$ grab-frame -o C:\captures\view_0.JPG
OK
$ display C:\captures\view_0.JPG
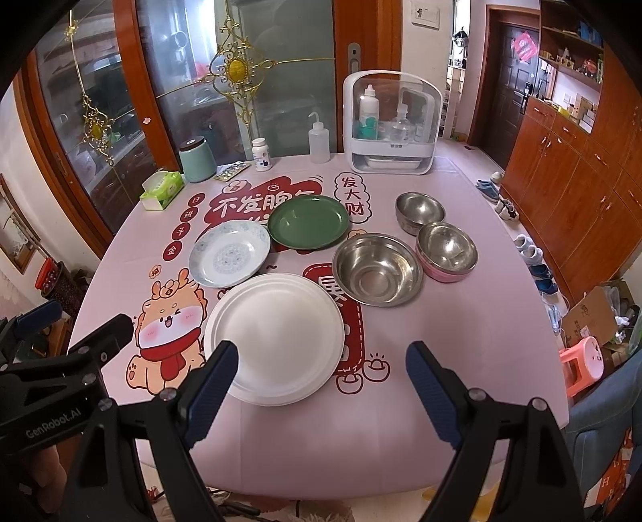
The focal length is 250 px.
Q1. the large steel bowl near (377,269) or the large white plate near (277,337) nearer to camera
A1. The large white plate

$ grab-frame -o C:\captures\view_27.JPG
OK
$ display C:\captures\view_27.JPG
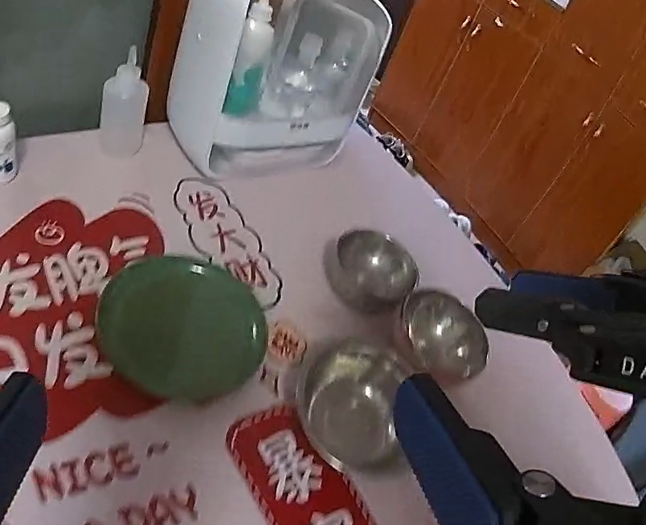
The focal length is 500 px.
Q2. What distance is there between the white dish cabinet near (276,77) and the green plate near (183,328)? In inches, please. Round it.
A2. Roughly 14 inches

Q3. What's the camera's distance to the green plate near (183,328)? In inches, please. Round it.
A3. Roughly 20 inches

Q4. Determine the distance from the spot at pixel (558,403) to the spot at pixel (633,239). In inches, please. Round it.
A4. Roughly 65 inches

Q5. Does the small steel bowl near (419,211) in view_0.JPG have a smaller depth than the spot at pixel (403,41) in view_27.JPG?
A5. Yes

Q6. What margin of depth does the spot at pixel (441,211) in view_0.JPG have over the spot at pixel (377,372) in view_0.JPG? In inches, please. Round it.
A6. Roughly 5 inches

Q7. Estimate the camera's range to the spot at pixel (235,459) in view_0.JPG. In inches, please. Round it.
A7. Roughly 11 inches

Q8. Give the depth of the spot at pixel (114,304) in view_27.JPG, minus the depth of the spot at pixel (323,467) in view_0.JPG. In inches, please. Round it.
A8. 8 inches

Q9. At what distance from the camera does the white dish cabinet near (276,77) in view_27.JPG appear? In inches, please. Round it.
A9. Roughly 25 inches

